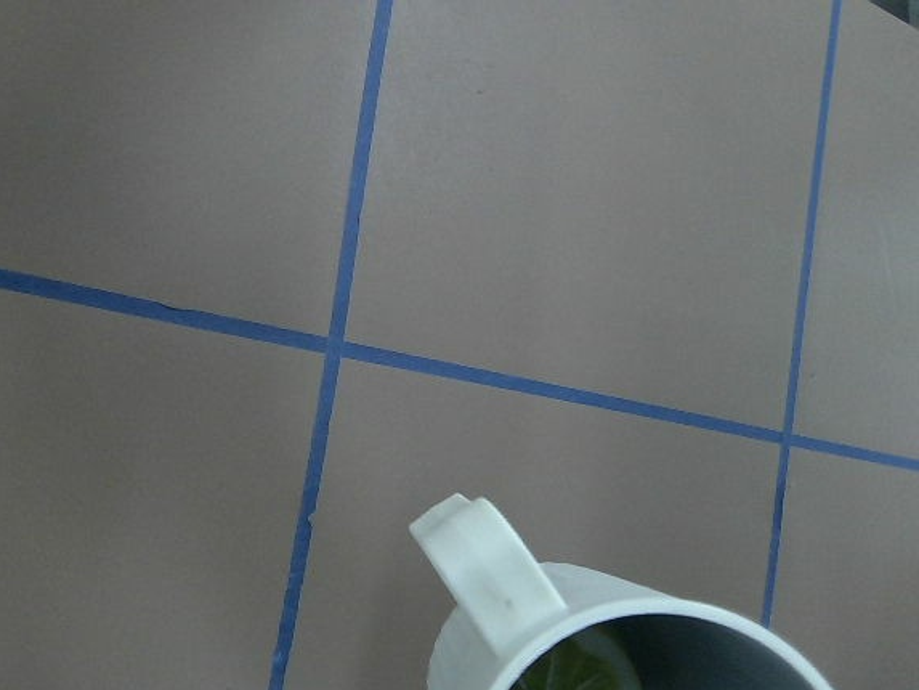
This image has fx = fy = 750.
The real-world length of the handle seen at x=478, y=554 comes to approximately 3.8 centimeters.
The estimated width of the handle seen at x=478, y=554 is 2.1 centimeters.
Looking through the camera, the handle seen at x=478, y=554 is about 18.7 centimeters away.
